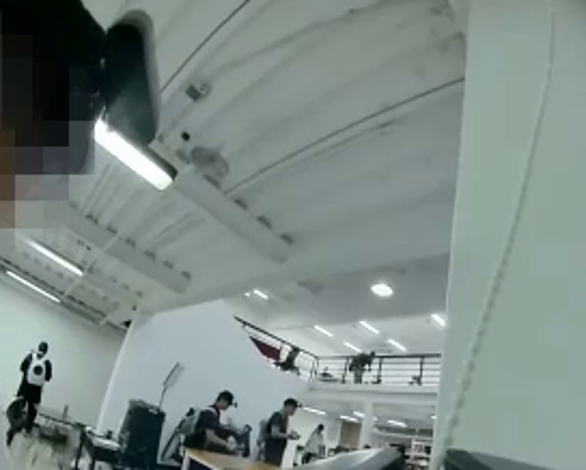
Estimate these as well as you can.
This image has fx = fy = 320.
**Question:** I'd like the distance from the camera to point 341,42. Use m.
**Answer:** 1.20

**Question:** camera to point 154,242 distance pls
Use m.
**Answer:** 3.13

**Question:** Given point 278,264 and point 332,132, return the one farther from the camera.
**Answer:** point 278,264

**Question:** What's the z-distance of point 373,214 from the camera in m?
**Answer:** 1.90

